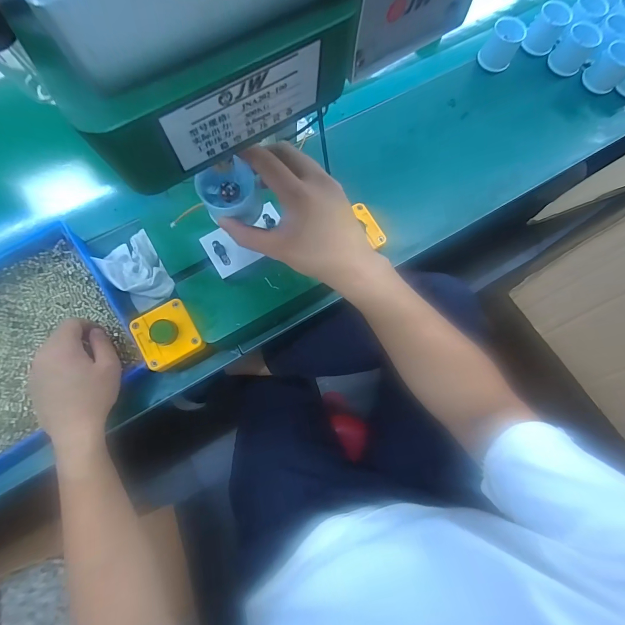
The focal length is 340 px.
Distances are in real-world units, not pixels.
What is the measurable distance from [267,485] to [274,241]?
0.421 metres

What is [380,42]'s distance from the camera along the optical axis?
0.611 ft

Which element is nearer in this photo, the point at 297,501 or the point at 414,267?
the point at 297,501

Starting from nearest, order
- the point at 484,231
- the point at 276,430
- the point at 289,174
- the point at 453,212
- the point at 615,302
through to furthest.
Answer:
the point at 289,174 → the point at 615,302 → the point at 453,212 → the point at 276,430 → the point at 484,231

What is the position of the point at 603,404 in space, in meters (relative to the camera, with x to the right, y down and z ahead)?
(0.376, 0.119, 0.443)

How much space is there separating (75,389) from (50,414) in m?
0.037

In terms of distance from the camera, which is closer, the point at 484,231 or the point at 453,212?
the point at 453,212

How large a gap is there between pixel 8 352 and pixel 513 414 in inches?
24.20

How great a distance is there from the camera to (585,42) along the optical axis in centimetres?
56.2

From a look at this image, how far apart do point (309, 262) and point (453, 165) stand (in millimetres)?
382

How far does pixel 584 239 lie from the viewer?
1.399 feet

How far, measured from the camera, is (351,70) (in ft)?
0.595

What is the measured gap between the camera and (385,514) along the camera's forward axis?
458mm

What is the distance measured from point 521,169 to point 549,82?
0.198 m

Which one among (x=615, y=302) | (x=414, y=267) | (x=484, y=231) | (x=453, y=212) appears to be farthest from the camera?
(x=414, y=267)

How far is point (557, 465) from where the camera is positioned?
290 millimetres

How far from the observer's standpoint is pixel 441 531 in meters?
0.362

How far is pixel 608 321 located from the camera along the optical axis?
0.426 m

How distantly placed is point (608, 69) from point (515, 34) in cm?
17.0

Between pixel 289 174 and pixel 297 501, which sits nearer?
pixel 289 174

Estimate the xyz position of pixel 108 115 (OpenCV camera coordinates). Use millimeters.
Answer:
(-77, -75, 130)

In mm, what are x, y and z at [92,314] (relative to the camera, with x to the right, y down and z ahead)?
(-293, 3, 457)

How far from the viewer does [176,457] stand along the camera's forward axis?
115.0cm
